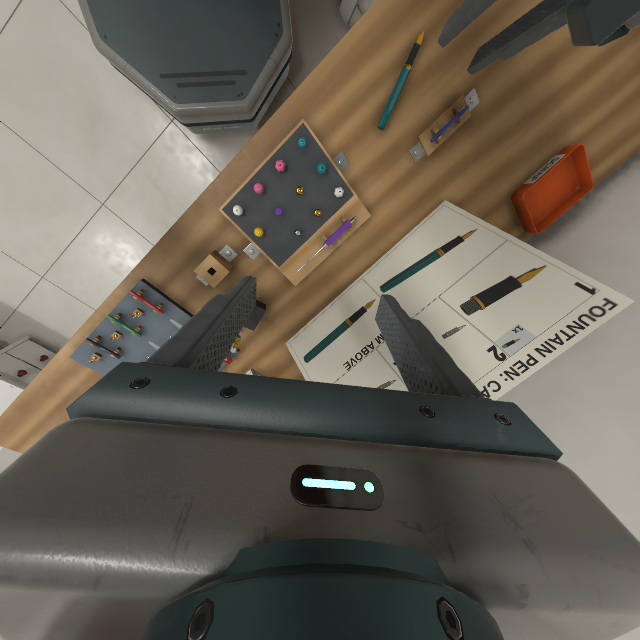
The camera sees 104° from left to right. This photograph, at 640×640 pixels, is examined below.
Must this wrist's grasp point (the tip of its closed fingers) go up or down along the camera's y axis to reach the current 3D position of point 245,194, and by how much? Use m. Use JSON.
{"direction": "up", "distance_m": 0.185}

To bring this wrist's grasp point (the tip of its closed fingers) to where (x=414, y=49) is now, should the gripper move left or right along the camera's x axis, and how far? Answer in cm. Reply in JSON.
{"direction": "right", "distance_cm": 14.0}

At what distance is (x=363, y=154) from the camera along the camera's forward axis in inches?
16.40

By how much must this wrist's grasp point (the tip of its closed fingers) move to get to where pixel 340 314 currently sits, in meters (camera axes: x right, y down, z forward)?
(0.042, 0.007, 0.284)

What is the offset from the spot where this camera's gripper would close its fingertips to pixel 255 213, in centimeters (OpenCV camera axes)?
(-10.6, -16.0, 20.8)

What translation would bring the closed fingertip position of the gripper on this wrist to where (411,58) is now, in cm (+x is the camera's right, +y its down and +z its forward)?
(13.6, -36.8, 15.9)

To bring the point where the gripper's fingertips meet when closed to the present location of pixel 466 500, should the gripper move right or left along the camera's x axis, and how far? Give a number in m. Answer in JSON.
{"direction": "right", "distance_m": 0.032}

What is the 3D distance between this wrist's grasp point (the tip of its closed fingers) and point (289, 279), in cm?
27.7

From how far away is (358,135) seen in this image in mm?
404

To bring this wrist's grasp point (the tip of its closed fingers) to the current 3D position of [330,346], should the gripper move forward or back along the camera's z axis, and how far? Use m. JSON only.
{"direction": "forward", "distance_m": 0.270}

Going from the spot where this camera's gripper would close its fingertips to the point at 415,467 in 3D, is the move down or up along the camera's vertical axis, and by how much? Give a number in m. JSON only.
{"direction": "down", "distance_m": 0.051}

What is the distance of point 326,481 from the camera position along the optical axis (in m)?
0.050

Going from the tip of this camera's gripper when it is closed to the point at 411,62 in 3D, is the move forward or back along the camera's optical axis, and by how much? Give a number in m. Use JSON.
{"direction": "forward", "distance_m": 0.161}

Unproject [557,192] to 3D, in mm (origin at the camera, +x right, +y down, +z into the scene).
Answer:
(481, -258, 504)

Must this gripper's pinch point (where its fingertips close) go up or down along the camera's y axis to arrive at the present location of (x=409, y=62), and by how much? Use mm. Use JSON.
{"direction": "up", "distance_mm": 363}

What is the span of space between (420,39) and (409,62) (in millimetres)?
31

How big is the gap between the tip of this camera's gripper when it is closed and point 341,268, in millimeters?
300

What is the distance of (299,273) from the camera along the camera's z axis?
1.545ft
